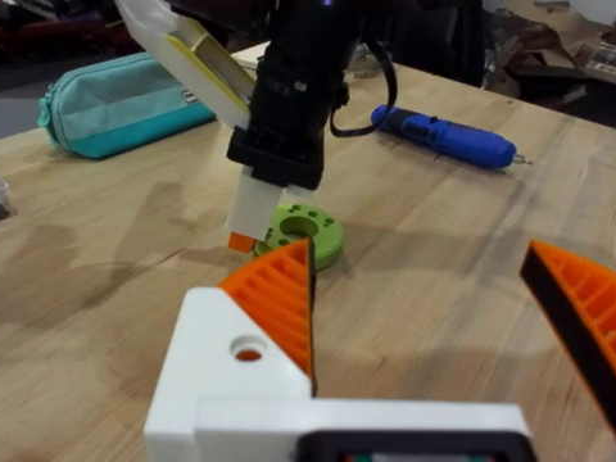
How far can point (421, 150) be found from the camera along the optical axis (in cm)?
66.6

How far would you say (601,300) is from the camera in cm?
13.2

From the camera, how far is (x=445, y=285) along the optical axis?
436mm

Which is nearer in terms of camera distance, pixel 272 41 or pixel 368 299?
pixel 272 41

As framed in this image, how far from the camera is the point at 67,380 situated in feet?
1.047

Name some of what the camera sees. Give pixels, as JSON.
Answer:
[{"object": "ring", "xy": [304, 234]}]

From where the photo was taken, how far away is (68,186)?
509 mm

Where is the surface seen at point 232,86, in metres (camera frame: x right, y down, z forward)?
(-0.054, -0.104, 0.337)

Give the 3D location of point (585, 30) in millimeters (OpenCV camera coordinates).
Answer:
(891, -644, 1507)

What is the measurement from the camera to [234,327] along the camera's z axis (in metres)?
0.115

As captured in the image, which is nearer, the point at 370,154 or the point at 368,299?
the point at 368,299

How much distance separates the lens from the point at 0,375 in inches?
12.48

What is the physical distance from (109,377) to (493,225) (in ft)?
1.368

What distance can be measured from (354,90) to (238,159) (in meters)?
0.584

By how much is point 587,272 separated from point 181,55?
25.4 cm

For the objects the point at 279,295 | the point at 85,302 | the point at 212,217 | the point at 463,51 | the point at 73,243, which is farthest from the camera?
the point at 463,51

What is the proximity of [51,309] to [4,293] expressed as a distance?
0.153 ft

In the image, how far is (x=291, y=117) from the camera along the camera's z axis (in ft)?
1.005
